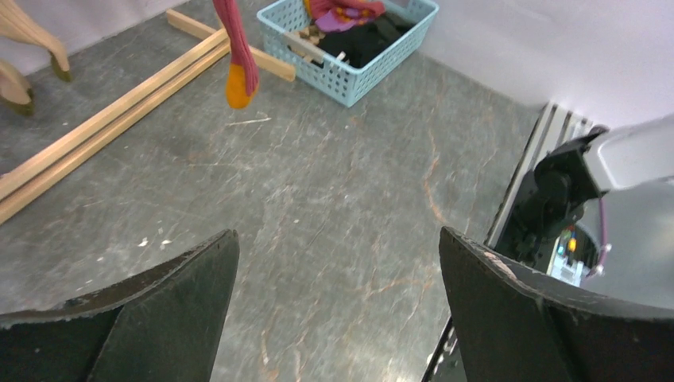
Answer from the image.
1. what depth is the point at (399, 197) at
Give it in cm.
roughly 49.7 centimeters
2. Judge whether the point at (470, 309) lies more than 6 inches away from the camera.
no
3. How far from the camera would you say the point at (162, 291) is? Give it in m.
roughly 0.085 meters
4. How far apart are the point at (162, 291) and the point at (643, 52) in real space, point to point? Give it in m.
roughly 0.742 meters
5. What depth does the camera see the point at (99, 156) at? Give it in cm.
roughly 46.1 centimeters
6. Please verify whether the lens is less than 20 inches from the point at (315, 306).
yes
